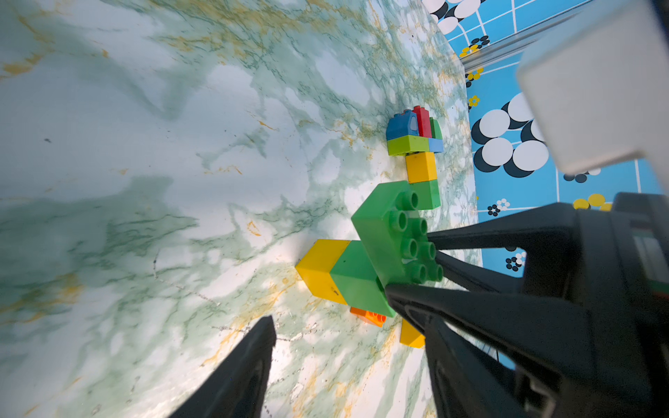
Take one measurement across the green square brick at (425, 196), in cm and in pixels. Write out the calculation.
Actual size: about 3.7 cm
Endpoints: (423, 182), (427, 209)
Size in pixels = sqrt((427 - 423)^2 + (209 - 182)^2) = 27 px
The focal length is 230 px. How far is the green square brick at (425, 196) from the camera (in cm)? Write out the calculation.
Depth = focal length * actual size / size in pixels = 230 * 3.7 / 27 = 31.5 cm
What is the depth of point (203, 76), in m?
0.146
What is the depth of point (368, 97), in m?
0.285
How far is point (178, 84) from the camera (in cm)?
13.5
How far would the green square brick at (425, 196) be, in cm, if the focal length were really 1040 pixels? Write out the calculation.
Depth = focal length * actual size / size in pixels = 1040 * 3.7 / 27 = 142.5 cm
